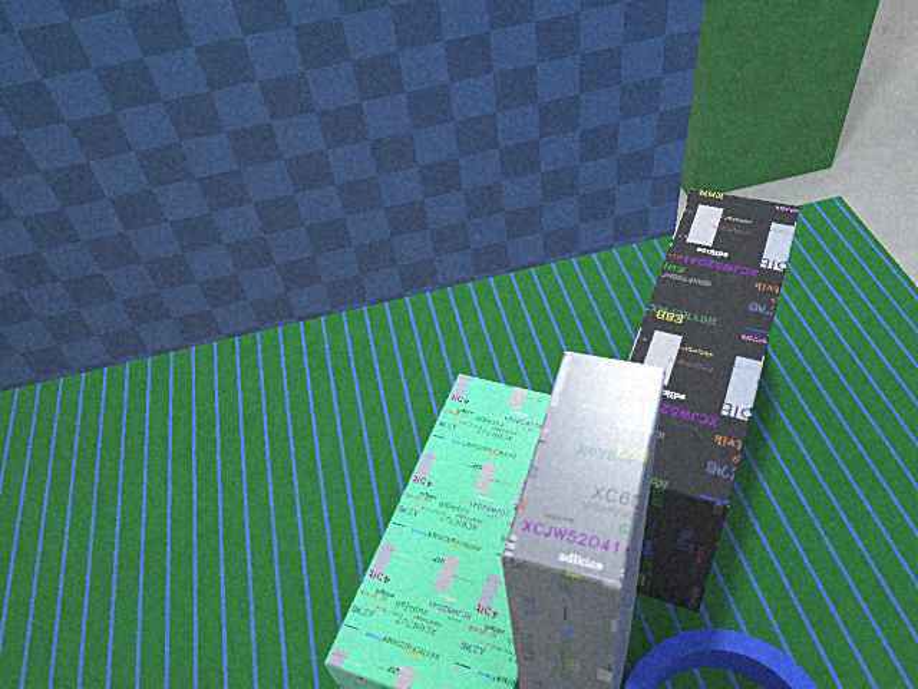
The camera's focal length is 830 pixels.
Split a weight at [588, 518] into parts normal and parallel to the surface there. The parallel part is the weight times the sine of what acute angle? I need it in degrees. 0
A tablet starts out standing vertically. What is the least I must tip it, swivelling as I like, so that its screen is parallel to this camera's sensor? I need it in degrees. 49
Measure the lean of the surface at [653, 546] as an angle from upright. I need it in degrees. 0
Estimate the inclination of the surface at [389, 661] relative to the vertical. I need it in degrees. 90
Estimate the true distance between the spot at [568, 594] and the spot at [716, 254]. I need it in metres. 0.27
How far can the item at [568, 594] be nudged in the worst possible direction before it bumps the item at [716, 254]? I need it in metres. 0.02
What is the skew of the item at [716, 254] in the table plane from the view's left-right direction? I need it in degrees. 67
